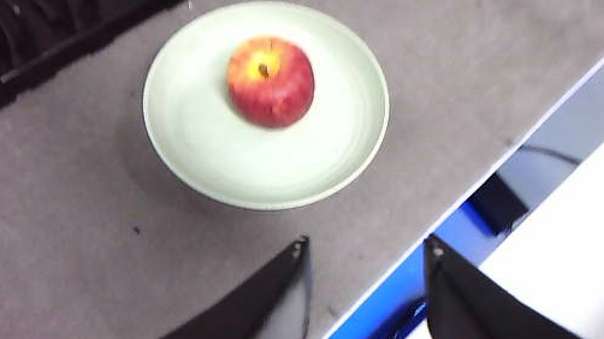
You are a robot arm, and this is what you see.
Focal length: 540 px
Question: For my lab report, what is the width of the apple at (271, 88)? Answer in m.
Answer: roughly 0.07 m

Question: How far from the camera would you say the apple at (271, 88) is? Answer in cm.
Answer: The apple at (271, 88) sits about 42 cm away.

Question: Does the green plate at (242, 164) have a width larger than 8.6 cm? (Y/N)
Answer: Y

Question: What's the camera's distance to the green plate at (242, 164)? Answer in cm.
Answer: It's 45 cm away.

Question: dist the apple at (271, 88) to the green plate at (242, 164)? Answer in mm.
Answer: About 71 mm, straight-line.

